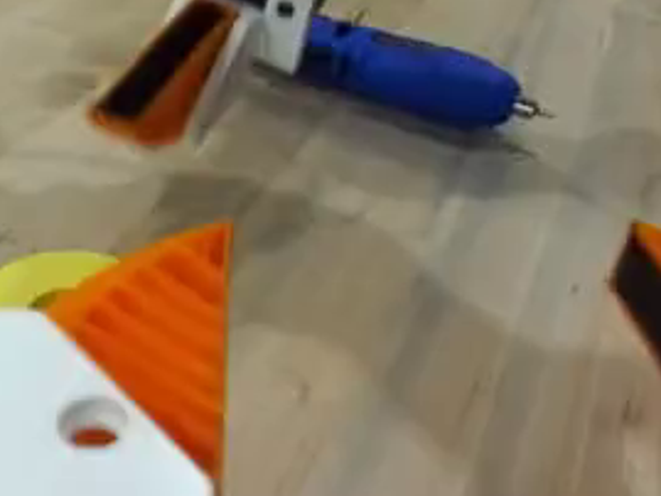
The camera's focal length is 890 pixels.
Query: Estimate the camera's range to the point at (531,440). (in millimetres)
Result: 384
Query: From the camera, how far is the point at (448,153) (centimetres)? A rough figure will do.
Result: 55
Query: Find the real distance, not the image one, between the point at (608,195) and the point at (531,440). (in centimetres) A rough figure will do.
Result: 21
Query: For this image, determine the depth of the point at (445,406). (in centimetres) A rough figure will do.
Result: 39
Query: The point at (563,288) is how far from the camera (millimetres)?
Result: 468
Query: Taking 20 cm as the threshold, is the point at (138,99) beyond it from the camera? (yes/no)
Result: yes
